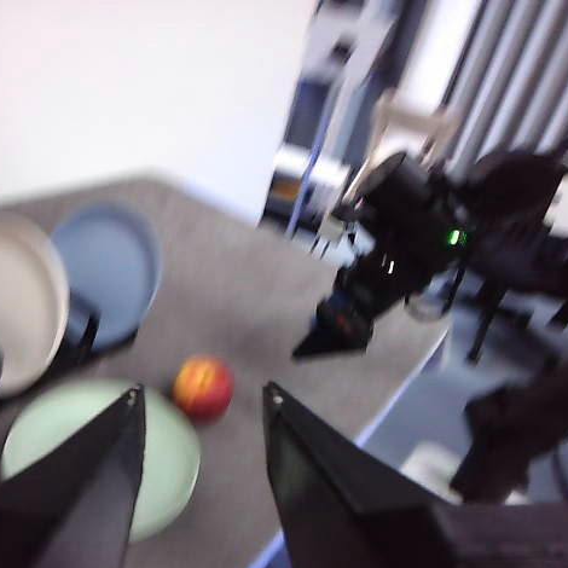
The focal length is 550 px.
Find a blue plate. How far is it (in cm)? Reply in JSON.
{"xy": [105, 242], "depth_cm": 74.9}
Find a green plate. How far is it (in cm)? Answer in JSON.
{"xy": [59, 411], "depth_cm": 62.7}
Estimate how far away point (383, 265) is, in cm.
55.9
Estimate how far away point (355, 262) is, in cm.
59.3
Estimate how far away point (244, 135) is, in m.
1.617
